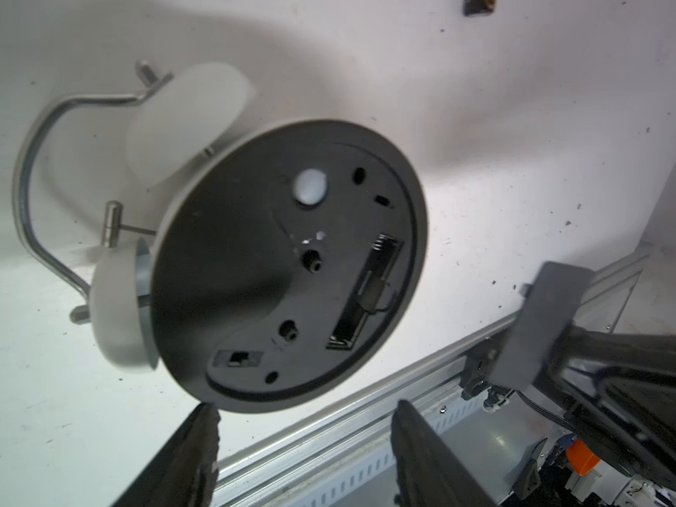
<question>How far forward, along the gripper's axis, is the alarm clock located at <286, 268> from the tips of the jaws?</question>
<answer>Approximately 3.4 cm.</answer>
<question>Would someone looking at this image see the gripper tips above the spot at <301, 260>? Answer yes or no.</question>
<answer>No.</answer>
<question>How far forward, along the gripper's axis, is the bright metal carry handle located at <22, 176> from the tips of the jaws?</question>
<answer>Approximately 4.7 cm.</answer>
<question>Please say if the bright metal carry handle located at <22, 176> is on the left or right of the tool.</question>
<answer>Left.</answer>
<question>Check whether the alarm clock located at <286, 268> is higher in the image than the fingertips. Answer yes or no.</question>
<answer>Yes.</answer>
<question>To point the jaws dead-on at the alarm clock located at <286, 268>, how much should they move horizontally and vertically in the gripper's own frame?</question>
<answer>0.8 cm to the left; 3.0 cm up.</answer>
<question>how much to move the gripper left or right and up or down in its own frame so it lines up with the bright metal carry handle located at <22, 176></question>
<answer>10.5 cm to the left; 6.0 cm up.</answer>
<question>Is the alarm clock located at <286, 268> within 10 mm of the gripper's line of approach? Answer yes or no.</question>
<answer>No.</answer>
